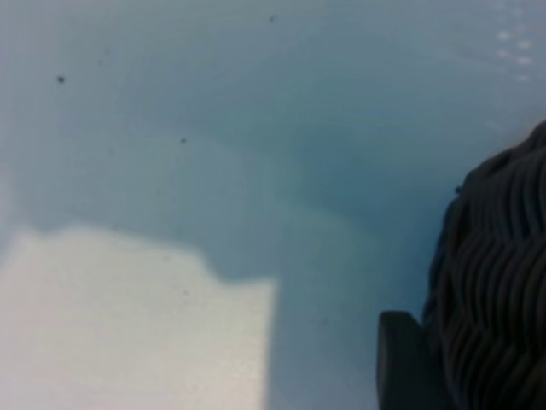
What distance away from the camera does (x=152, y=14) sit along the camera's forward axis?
0.168 m
